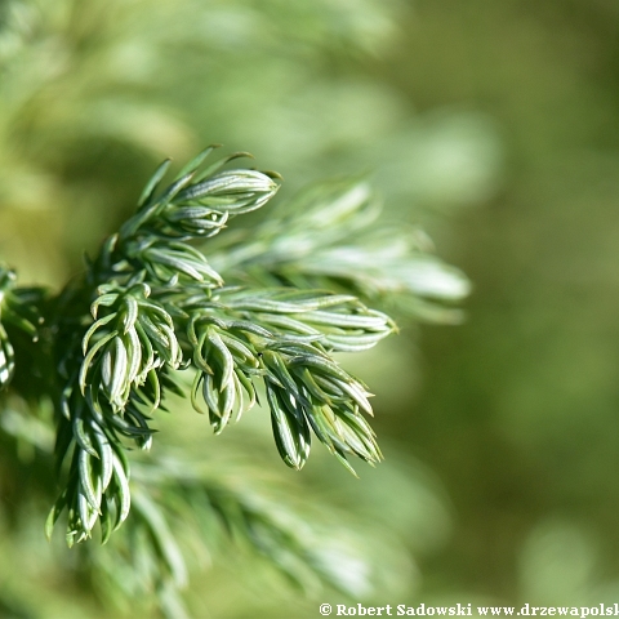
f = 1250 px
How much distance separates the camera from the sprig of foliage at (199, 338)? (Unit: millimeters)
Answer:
119
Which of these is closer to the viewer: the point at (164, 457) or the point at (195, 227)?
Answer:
point at (195, 227)
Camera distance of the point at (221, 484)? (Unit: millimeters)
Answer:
157
